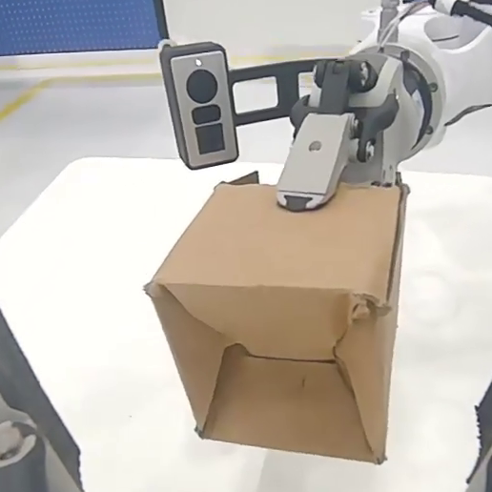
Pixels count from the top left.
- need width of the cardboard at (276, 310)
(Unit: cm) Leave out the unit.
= 7.8
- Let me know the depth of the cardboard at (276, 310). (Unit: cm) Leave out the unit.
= 15.3
